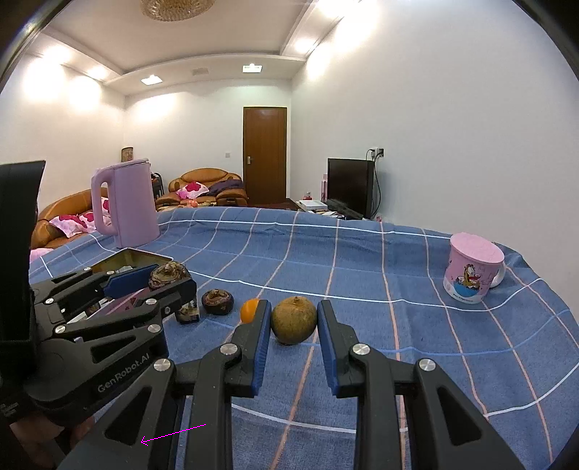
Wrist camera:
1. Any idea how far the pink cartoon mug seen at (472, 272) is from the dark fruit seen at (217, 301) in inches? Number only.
13.9
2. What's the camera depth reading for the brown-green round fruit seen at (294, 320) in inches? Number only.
4.3
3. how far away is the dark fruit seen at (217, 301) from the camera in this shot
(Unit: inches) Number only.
10.0
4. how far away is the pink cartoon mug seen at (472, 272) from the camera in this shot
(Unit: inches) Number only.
9.5
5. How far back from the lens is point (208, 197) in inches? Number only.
123.9
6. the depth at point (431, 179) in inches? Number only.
41.6
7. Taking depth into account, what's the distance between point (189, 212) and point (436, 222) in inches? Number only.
47.9
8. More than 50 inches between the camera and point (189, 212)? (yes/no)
No.
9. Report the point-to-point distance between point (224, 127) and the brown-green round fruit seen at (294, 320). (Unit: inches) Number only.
178.2
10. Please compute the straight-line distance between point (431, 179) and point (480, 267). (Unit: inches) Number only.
42.3
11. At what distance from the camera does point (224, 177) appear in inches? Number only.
148.8
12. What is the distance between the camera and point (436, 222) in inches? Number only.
42.1
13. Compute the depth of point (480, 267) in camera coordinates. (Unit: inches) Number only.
9.1
